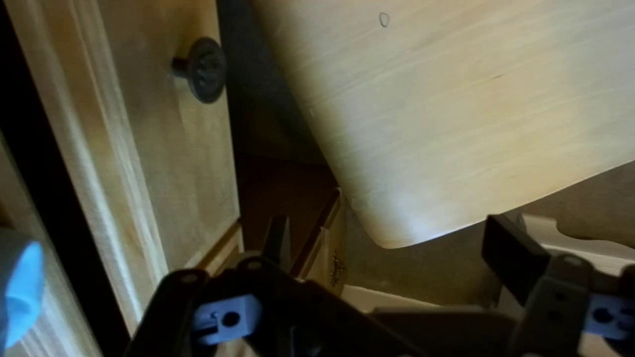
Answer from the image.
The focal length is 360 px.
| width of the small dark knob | 0.025 metres |
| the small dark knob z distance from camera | 0.174 metres |
